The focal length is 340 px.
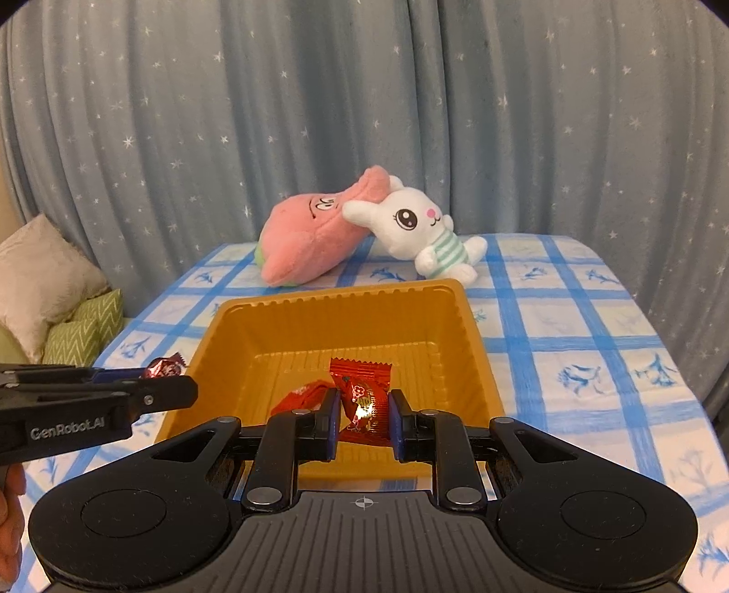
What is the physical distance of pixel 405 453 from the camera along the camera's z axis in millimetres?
92

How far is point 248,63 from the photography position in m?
0.53

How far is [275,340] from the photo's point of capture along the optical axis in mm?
387

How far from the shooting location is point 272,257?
445mm

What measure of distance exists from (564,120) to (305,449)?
2.368ft

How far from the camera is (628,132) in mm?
456

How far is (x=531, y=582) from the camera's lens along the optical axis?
0.03m

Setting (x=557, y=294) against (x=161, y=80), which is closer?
(x=557, y=294)

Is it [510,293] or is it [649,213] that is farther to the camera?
[649,213]

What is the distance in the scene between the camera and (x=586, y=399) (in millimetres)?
279

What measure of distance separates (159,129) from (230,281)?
47.8cm

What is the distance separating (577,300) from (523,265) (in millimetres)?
119

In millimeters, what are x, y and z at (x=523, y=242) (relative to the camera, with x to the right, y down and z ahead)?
(296, -135, 576)

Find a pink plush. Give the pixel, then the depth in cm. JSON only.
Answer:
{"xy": [310, 237], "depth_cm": 46.1}

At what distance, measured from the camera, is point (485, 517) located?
0.168ft

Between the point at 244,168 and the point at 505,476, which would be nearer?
the point at 505,476

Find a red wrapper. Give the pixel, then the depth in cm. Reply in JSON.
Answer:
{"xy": [303, 395], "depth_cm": 30.0}

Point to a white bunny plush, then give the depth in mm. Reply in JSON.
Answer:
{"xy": [418, 227], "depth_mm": 412}

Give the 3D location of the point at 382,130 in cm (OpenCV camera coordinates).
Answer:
(3.4, -32.8, 54.2)

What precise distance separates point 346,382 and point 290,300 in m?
0.24
